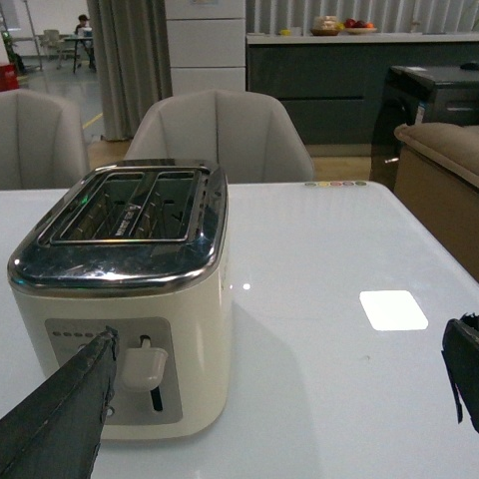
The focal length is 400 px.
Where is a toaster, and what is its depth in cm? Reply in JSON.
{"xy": [126, 300], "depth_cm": 25.6}
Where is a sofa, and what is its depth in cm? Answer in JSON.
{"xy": [470, 170], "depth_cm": 129.3}
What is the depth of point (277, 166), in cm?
100.6
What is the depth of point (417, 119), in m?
1.90
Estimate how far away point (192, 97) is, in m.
1.04
